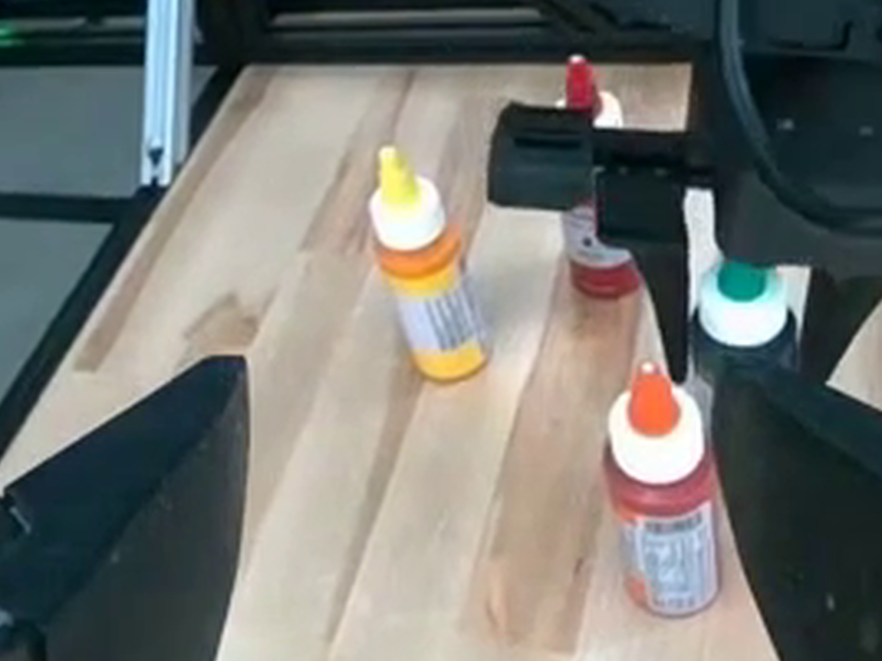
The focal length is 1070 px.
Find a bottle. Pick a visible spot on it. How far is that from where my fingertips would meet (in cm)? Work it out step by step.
Where the fingertips would meet: at (507, 411), depth ≈ 10.9 cm
Bottle: at (419, 238), depth ≈ 41.2 cm
Ahead = object depth − fingertip depth = 41.2 − 10.9 = 30.3 cm
Right of the fingertips ≈ -0.4 cm
Down from the fingertips ≈ -1.5 cm
Total distance = √(ahead² + right² + down²) = √(30.3² + (-0.4)² + (-1.5)²) = 30.3 cm
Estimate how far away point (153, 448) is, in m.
0.08
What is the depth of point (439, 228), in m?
0.42
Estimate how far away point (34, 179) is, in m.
2.11
